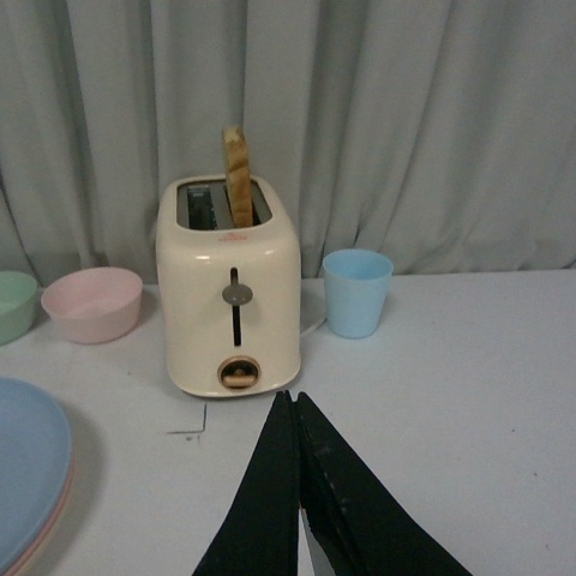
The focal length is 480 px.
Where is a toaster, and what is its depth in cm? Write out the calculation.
Pixel: (228, 279)
Opposite edges: (160, 291), (300, 279)
Size in pixels = sqrt((300 - 160)**2 + (291 - 279)**2) = 141 px
Actual size ~ 12.4 cm
Depth = focal length * actual size / size in pixels = 480 * 12.4 / 141 = 42.2 cm
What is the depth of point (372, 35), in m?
0.477
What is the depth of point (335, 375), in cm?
49.2
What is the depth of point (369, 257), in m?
0.546
